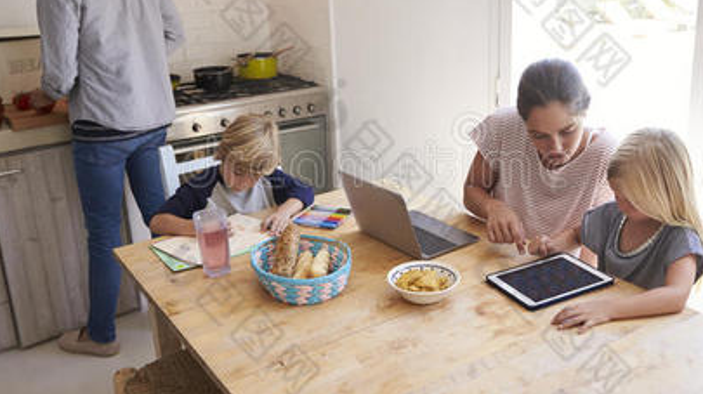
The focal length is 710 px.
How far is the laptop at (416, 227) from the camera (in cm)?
182.9
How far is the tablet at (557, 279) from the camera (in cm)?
160.2
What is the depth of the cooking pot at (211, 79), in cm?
339.9
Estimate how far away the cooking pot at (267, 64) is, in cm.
368.8
